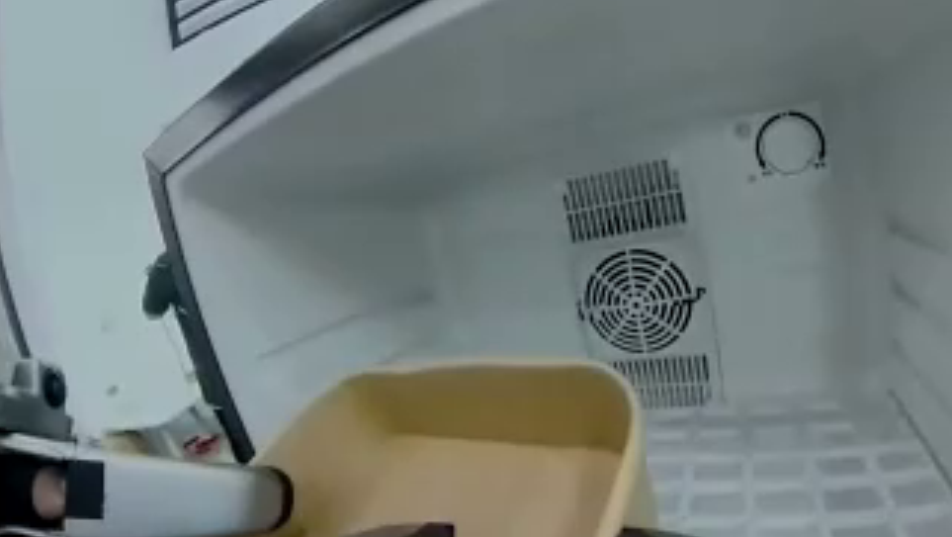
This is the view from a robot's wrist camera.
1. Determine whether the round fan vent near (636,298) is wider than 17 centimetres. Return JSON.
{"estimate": false}
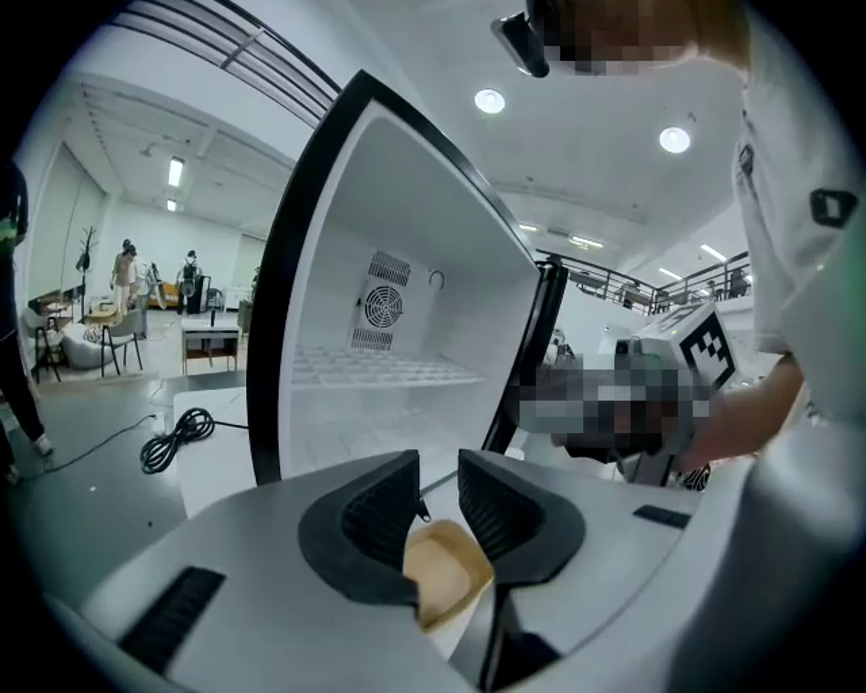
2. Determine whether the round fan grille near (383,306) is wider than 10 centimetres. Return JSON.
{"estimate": false}
